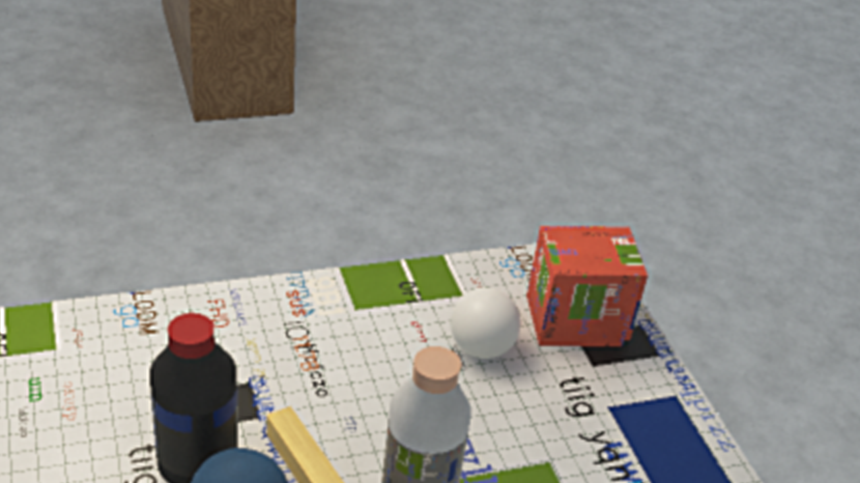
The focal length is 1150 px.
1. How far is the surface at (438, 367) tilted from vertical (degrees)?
88
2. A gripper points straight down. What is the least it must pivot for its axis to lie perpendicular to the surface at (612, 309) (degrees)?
90
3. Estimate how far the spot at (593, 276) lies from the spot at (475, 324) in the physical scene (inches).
4.0
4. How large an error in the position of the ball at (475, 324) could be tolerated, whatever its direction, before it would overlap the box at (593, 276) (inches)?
0.8
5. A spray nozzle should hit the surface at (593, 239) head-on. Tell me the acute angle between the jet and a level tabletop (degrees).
90
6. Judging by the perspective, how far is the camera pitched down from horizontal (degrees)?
38
